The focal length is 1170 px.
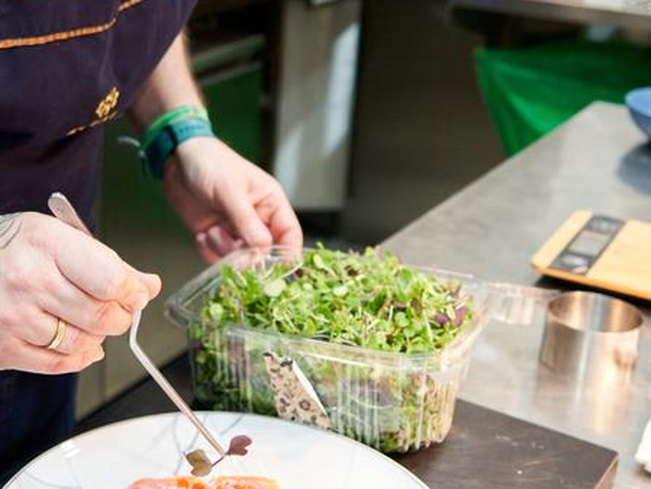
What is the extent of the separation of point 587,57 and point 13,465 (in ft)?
8.07

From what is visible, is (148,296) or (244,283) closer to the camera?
(148,296)

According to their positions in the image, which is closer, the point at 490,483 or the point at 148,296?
the point at 148,296

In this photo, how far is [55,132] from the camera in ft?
3.82

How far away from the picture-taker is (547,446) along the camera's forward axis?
1.12 m

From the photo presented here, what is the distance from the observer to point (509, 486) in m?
1.06

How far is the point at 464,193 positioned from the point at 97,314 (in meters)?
1.04

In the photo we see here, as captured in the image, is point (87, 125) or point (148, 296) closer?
point (148, 296)

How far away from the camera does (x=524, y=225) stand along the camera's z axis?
1717 mm

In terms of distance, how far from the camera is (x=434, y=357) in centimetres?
104

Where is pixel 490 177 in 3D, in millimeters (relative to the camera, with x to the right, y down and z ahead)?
(264, -109, 1904)

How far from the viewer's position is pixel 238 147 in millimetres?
3300

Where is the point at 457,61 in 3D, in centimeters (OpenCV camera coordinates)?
(43, -60, 385)

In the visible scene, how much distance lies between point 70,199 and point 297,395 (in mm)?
386

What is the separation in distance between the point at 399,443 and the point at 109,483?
10.6 inches

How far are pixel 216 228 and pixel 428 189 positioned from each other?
8.72ft

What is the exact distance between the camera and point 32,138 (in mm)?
1154

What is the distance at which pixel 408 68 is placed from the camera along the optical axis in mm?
3923

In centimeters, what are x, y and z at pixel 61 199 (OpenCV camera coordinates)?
(-22, -4, 96)

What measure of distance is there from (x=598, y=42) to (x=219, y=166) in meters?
2.22

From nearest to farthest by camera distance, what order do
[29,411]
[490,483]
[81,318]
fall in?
[81,318], [490,483], [29,411]

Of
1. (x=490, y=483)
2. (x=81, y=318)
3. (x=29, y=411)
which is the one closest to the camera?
(x=81, y=318)

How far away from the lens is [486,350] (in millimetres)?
1345
